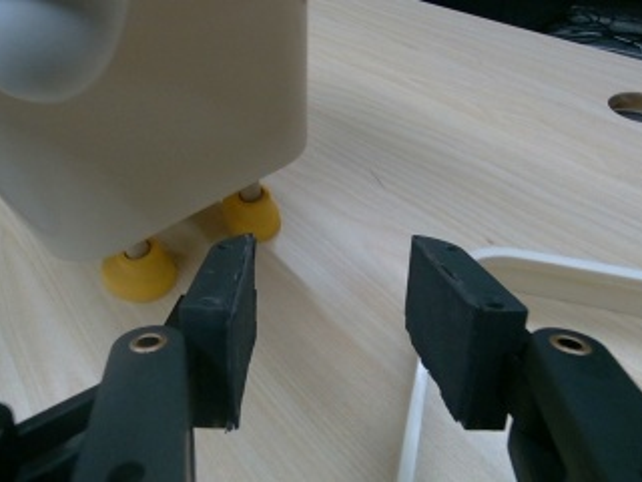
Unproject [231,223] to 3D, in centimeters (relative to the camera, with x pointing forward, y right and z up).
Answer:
(27.6, -5.7, 1.1)

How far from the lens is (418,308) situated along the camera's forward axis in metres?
0.096

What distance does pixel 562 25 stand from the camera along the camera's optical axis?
1963mm

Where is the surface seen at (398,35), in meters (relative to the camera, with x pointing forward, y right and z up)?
(0.493, 0.086, 0.231)

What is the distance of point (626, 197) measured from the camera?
29.9 cm

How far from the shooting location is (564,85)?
1.323 feet

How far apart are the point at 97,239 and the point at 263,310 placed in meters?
0.102

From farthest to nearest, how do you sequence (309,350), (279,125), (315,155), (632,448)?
(315,155), (309,350), (279,125), (632,448)

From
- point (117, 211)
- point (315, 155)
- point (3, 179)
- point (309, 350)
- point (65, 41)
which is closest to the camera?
point (65, 41)

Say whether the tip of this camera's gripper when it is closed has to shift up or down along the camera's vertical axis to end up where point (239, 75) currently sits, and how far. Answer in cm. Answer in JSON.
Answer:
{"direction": "up", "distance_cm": 7.1}

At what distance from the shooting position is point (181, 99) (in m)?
0.157

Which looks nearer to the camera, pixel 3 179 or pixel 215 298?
pixel 215 298

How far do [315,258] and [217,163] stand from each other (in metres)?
0.102

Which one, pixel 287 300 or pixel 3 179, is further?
pixel 287 300

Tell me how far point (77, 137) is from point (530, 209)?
26.8 cm

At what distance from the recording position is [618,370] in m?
0.065

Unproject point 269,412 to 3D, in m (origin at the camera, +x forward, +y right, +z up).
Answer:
(0.205, -0.024, -0.081)

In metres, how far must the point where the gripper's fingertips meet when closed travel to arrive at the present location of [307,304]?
0.138

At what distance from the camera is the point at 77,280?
26.2 cm

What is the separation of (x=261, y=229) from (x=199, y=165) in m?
0.097

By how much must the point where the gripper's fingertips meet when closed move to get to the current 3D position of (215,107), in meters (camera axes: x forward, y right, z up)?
(0.056, -0.043, 0.059)

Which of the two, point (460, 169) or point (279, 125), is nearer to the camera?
point (279, 125)

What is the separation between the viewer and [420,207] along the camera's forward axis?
11.73 inches

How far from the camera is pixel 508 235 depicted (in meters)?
0.278

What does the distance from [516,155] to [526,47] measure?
196mm

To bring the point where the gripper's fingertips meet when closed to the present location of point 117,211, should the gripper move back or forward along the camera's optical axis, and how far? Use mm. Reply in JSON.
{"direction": "forward", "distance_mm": 56}

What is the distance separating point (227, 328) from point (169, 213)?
0.128 metres
